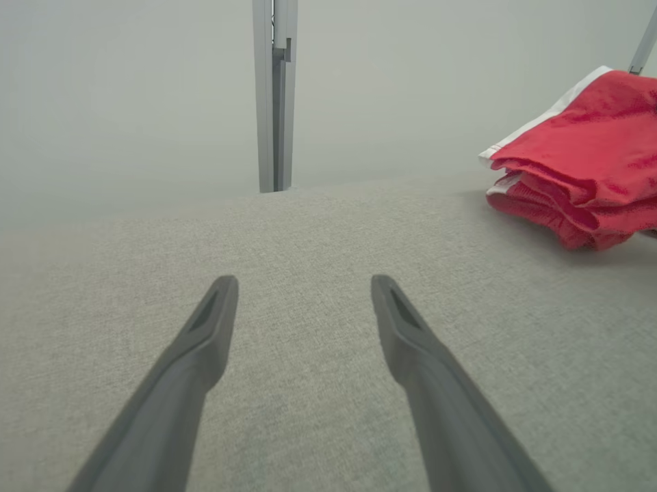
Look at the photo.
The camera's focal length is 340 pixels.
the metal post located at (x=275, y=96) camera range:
60 cm
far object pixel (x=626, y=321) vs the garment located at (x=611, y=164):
the garment located at (x=611, y=164)
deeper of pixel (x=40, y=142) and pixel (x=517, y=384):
pixel (x=40, y=142)
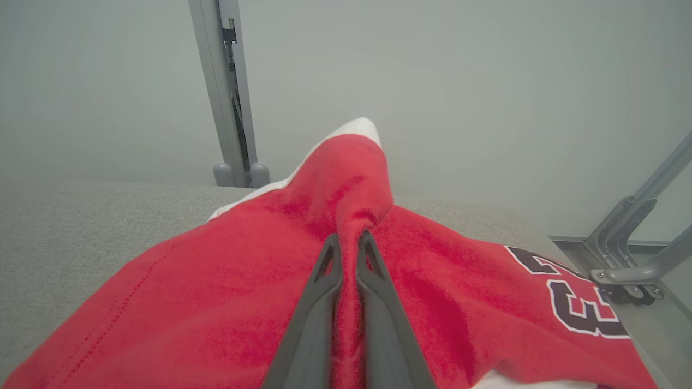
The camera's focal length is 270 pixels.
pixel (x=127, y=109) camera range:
51 cm
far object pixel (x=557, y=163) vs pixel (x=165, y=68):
pixel (x=557, y=163)
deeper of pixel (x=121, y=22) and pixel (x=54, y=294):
pixel (x=121, y=22)
